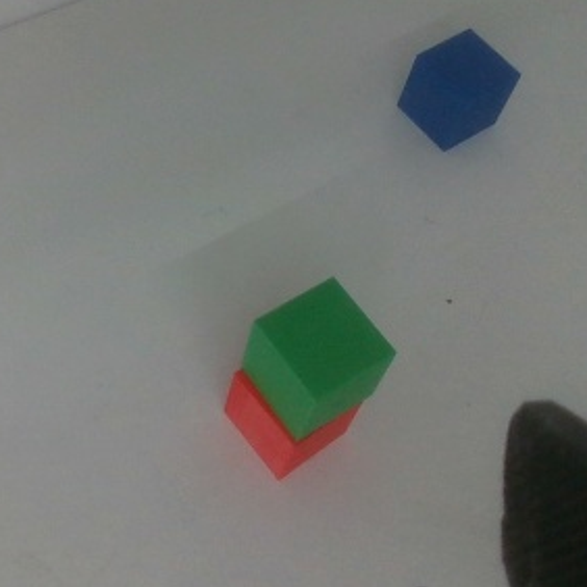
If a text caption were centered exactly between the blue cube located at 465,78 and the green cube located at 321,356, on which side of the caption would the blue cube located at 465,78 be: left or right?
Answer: Right.
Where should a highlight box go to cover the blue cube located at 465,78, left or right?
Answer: Right.
